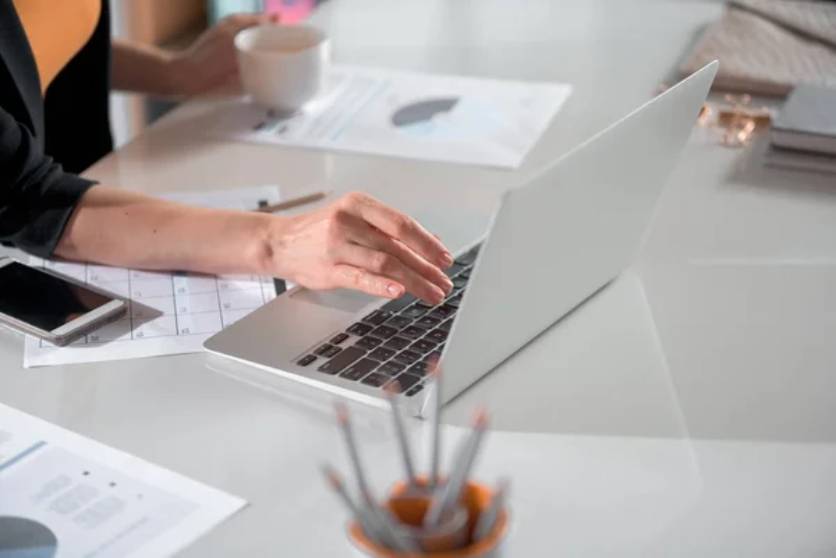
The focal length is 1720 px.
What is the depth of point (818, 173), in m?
1.548
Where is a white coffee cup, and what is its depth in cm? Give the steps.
Pixel: (283, 64)
Endpoints: (238, 62), (326, 66)
Span in pixels = sqrt((326 - 238)**2 + (66 - 62)**2) = 88 px
Physical span ~ 8.5 cm
Distance = focal length * physical span / span in pixels = 1720 * 8.5 / 88 = 166.1 cm
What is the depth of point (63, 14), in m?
1.647
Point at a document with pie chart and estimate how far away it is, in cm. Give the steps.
Pixel: (410, 117)
Endpoints: (218, 120), (563, 103)
Span in pixels = sqrt((563 - 218)**2 + (120 - 103)**2) = 345 px
Physical span ~ 33.8 cm
Distance = focal length * physical span / span in pixels = 1720 * 33.8 / 345 = 168.5 cm
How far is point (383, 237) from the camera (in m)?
1.296
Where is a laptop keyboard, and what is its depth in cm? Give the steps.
Pixel: (395, 339)
Endpoints: (330, 374), (478, 253)
Span in pixels = sqrt((478 - 330)**2 + (374 - 253)**2) = 191 px
Physical span ~ 13.8 cm
Distance = focal length * physical span / span in pixels = 1720 * 13.8 / 191 = 124.3 cm
